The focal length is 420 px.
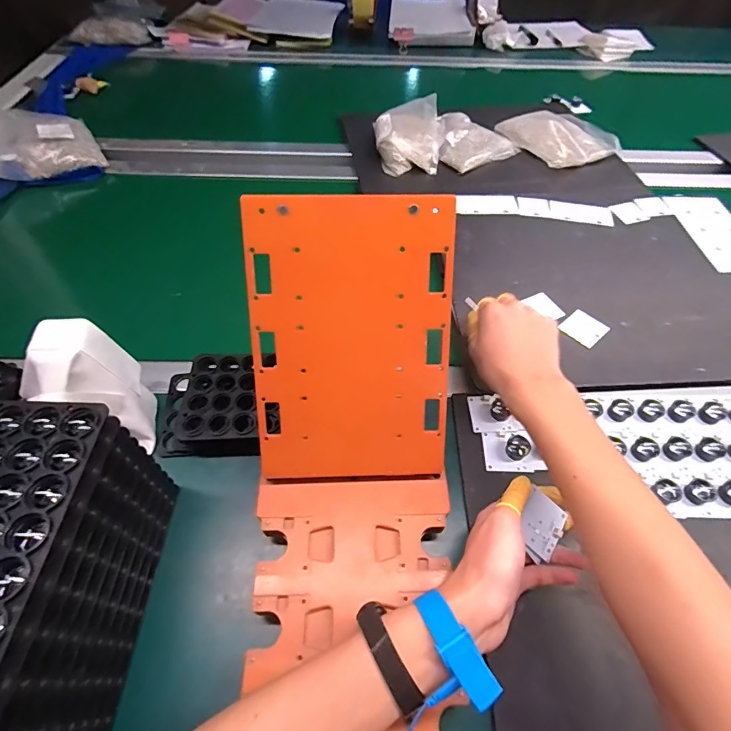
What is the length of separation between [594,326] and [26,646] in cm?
58.7

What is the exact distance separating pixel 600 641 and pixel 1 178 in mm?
980

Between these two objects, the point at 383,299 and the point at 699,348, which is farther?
the point at 699,348

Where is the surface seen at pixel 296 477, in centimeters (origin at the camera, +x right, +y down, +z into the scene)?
(-6.1, 10.0, 37.5)

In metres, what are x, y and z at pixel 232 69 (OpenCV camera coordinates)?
(-0.340, -0.758, 1.079)

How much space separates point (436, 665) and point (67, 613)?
232 millimetres

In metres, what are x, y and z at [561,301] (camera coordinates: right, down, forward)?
(0.254, -0.083, 0.546)

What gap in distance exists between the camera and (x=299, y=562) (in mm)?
346

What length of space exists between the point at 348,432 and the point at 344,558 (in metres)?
0.103

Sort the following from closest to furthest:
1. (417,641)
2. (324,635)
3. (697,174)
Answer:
(417,641)
(324,635)
(697,174)

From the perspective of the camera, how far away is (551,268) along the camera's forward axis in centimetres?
58.5

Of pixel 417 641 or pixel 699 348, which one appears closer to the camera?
pixel 417 641

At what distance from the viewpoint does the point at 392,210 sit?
31.7cm

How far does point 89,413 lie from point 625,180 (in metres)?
0.858

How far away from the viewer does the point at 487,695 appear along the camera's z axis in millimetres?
250

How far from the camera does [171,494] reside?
39.6 cm

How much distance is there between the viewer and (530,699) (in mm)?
321

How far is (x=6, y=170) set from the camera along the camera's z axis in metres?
0.672

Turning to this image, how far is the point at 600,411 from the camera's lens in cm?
44.5

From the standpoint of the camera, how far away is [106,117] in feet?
3.111

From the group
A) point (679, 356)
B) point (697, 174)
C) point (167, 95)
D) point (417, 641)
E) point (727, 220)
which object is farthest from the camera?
point (167, 95)

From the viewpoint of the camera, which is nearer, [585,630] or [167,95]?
[585,630]

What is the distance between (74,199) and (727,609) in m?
0.959
